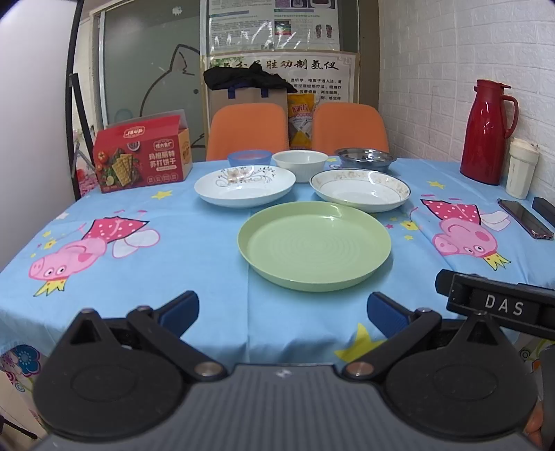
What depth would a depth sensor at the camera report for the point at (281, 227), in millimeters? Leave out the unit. 346
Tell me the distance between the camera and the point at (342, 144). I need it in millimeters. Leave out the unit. 1081
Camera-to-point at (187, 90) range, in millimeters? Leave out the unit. 1351
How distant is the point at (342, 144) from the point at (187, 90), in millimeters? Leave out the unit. 1024
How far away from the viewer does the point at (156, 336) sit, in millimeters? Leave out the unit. 70
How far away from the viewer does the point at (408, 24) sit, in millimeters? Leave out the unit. 848
